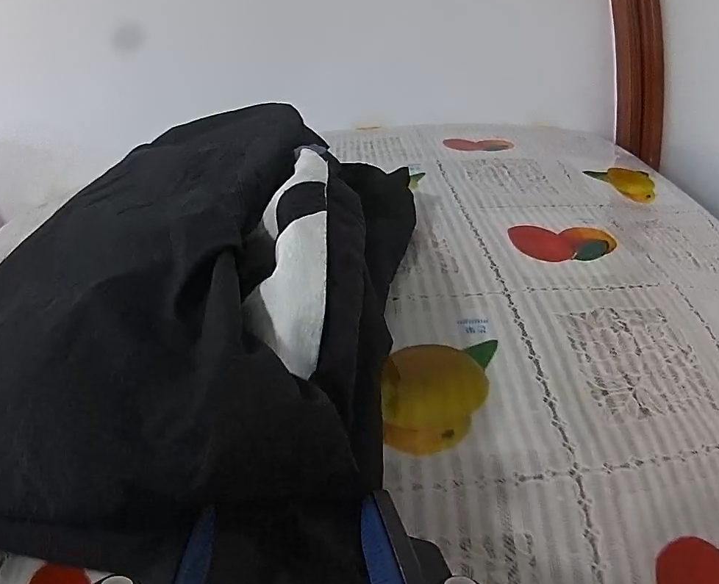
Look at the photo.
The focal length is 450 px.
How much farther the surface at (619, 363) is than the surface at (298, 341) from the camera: 3 in.
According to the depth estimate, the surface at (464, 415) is 7 in from the camera.
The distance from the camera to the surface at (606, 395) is 7 in.
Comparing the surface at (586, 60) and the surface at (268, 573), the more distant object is the surface at (586, 60).
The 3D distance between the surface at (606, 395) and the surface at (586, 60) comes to 20 in.
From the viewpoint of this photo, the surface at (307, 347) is 5 in away.
